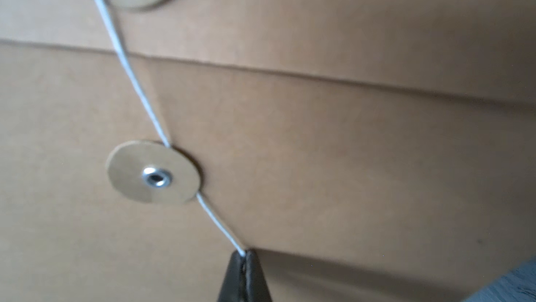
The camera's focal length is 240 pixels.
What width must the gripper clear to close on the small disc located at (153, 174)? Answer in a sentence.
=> Side to side, the width of the small disc located at (153, 174) is about 0.029m.
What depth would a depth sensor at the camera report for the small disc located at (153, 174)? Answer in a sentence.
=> Seen from the camera, the small disc located at (153, 174) lies at a depth of 0.072m.
